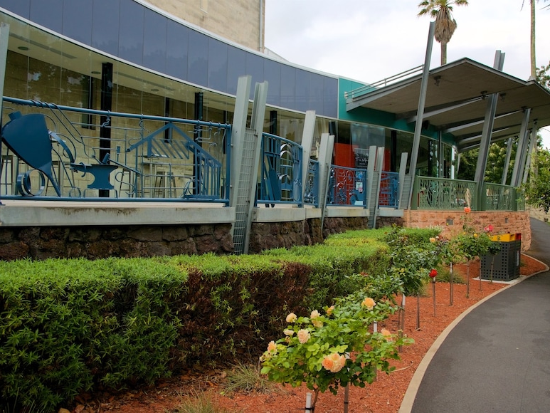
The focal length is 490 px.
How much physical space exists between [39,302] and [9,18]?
31.0 feet

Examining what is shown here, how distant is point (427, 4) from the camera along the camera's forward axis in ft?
119

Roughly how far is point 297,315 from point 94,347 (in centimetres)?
259

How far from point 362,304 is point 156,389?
2029 mm

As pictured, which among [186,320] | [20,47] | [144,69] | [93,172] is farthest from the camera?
[144,69]

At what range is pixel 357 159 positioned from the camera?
22535mm

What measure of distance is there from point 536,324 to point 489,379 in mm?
3621

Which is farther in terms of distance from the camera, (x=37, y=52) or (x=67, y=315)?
(x=37, y=52)

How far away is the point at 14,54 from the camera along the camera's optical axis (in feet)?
37.4

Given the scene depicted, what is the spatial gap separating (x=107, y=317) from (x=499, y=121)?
1114 inches

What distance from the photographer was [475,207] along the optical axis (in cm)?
1938

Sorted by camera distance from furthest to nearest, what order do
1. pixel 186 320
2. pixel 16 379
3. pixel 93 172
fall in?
pixel 93 172
pixel 186 320
pixel 16 379

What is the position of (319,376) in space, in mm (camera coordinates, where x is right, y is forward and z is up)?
(315, 3467, -1204)

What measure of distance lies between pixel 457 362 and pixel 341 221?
619 cm

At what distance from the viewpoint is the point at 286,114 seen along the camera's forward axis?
778 inches

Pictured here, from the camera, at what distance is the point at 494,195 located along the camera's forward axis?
21.2 metres

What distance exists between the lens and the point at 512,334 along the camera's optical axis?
25.7 feet

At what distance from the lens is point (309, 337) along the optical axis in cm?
349

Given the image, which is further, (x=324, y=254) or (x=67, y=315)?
(x=324, y=254)

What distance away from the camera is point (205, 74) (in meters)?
16.0

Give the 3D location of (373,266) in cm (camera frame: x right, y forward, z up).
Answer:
(157, 777, -96)

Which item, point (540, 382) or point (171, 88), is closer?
point (540, 382)

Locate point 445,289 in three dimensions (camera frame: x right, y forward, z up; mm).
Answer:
(4236, 12034, -2063)
